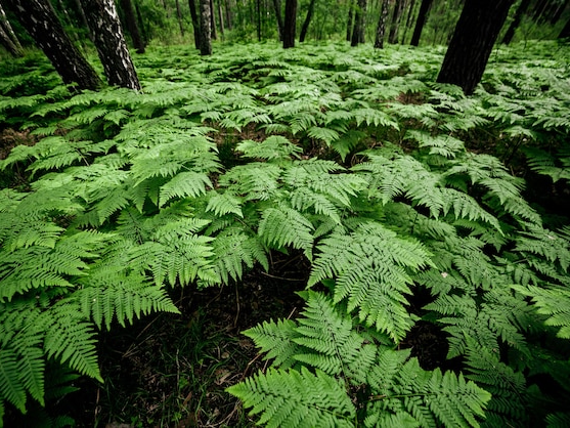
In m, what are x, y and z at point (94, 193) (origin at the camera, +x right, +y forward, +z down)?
(-2.07, 2.59, -0.23)

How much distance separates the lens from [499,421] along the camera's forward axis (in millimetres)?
1617

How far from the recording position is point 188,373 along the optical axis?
6.56 feet

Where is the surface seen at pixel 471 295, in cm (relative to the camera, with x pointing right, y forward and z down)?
(167, 227, 73)

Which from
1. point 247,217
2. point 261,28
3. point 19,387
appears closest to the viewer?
point 19,387

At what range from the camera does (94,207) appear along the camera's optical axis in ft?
8.13

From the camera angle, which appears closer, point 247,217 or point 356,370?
point 356,370

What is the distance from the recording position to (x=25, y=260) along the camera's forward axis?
1.75 metres

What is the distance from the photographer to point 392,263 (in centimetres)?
208

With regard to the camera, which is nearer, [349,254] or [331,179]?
[349,254]

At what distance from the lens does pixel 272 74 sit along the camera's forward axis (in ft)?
18.2

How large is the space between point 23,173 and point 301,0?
16.0m

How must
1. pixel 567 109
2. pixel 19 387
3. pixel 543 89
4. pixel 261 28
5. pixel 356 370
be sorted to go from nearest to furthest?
pixel 19 387 < pixel 356 370 < pixel 567 109 < pixel 543 89 < pixel 261 28

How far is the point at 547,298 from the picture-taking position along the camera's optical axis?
197 centimetres

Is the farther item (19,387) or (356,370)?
(356,370)

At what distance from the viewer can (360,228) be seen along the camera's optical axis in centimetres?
241

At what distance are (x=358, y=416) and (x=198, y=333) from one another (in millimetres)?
1434

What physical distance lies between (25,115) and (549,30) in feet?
92.3

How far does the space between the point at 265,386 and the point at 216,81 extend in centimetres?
687

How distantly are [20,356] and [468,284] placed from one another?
3.37 metres

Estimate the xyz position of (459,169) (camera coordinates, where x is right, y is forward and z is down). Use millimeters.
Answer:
(2074, 2997, -530)

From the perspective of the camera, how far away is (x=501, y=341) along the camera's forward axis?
2.08 metres

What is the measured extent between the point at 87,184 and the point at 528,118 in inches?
235
